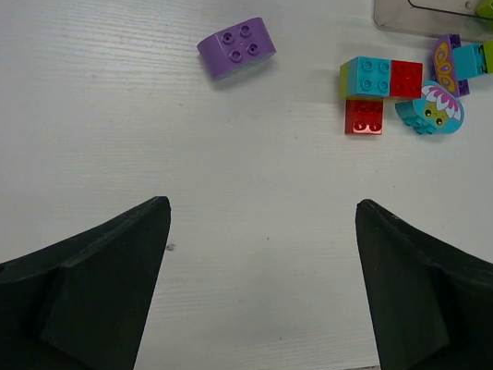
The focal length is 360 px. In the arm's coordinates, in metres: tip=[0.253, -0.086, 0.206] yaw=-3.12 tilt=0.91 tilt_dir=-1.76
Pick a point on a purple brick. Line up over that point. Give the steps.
Purple brick: at (241, 45)
Spot straight below the gripper: (215, 182)
Error right in the image ≈ 0.016 m
Error up in the image ≈ 0.115 m
Image right, in the arm's axes = (cos(yaw), sin(yaw)) = (cos(-3.12), sin(-3.12)) = (-1.000, -0.022)
Image up, in the arm's axes = (-sin(yaw), cos(yaw)) = (0.022, -1.000)
Move = error right × image right + error up × image up = 0.016 × (-1.000, -0.022) + 0.115 × (0.022, -1.000) = (-0.013, -0.115) m
New position = tip + move = (0.253, -0.086) + (-0.013, -0.115) = (0.240, -0.201) m
Distance to move = √((-0.013)² + (-0.115)²) = 0.116 m
Lined up already (within 0.02 m)? 0.116 ≥ 0.02, so no
